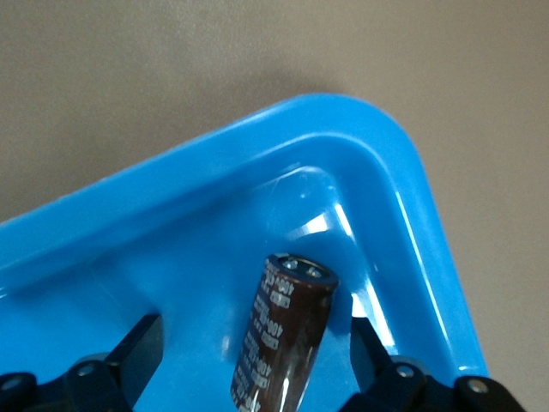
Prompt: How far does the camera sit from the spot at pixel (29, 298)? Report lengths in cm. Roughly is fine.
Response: approx. 14cm

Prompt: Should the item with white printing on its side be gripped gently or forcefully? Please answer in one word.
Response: Gently.

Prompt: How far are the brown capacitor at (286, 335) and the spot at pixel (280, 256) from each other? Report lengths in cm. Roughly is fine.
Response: approx. 3cm

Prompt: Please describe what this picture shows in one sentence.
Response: The picture shows a dark brown cylindrical capacitor with white printing in a glossy blue tray on a beige surface, with two black gripper fingers at the bottom edge.

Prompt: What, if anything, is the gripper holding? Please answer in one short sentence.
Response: The gripper is not holding anything.

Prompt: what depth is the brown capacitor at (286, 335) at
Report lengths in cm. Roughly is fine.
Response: approx. 12cm

